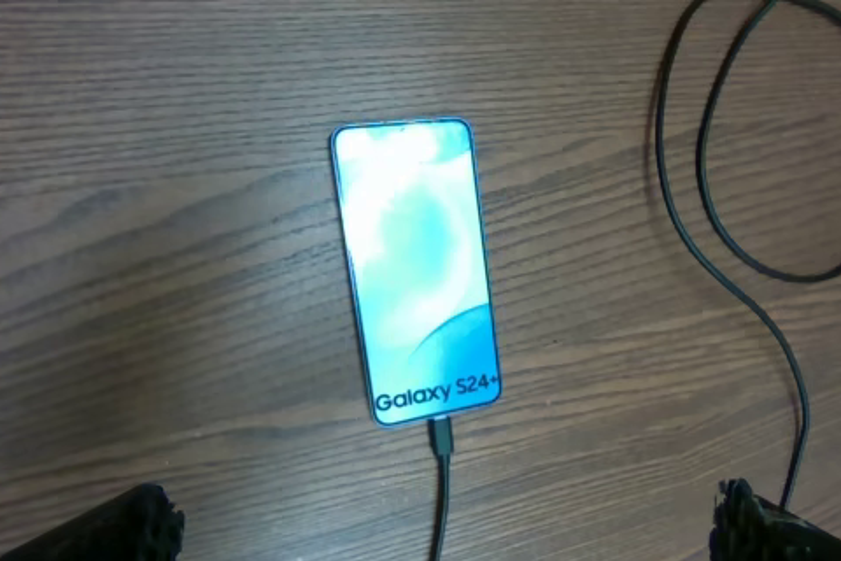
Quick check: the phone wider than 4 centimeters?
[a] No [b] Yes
b

